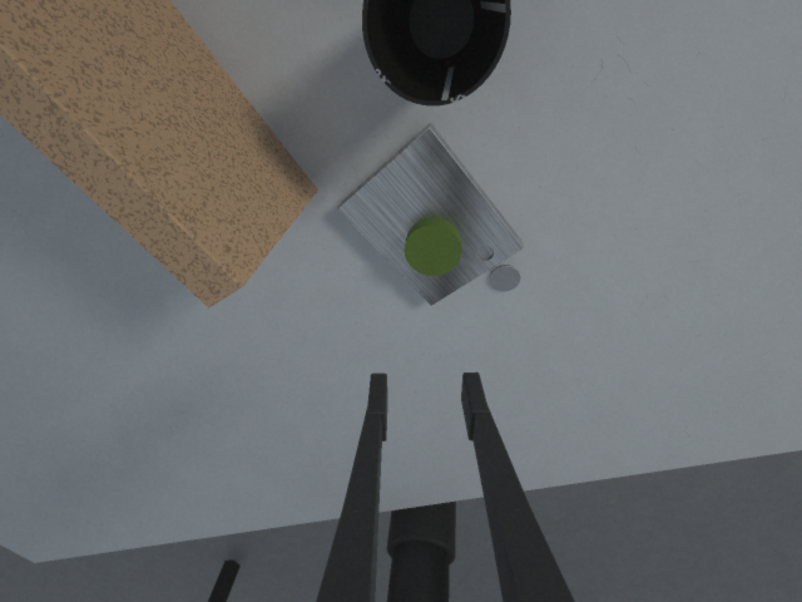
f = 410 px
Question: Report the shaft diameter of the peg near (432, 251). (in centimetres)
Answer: 3.8

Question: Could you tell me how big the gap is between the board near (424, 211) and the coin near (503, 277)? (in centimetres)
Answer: 0.8

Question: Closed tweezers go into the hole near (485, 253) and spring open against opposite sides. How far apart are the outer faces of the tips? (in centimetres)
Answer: 1.2

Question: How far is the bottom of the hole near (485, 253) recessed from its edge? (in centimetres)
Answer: 0.3

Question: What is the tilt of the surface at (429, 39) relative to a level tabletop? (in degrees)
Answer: 0

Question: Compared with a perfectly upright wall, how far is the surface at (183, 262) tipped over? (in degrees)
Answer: 90

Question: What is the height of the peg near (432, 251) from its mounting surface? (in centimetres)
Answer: 1.2

